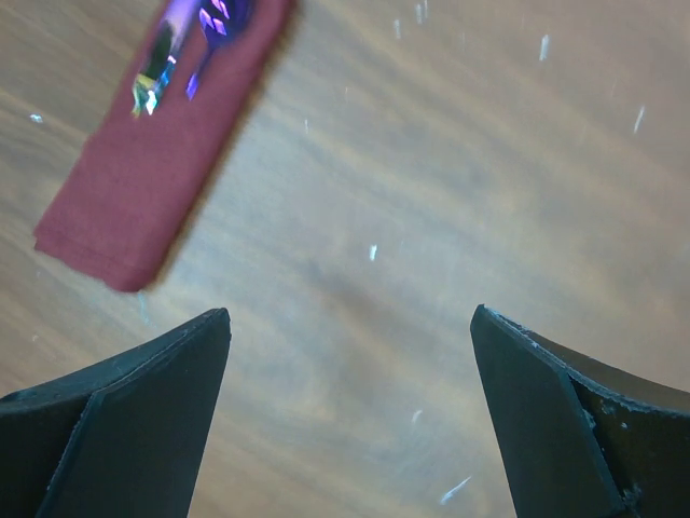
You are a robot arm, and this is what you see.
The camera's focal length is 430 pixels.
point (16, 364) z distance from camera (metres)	0.318
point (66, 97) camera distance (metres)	0.319
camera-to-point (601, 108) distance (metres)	0.306
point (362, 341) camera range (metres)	0.310
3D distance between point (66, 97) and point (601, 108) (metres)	0.400
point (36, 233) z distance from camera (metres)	0.301
